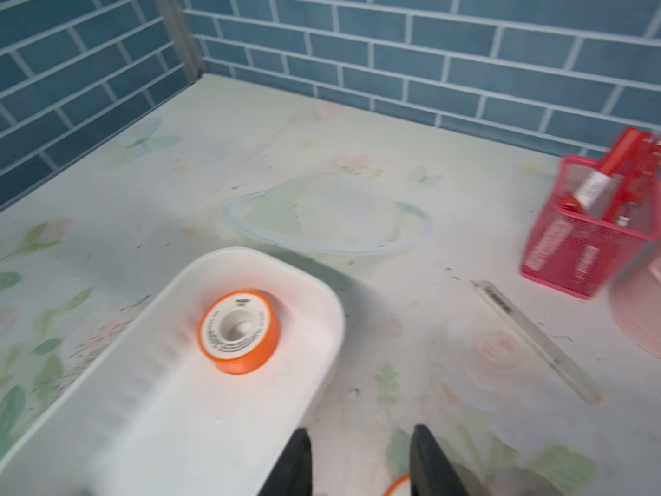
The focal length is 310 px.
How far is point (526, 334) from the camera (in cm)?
30.3
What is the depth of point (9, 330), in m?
0.350
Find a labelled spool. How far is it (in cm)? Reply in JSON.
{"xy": [238, 333], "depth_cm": 30.4}
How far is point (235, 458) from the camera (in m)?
0.259
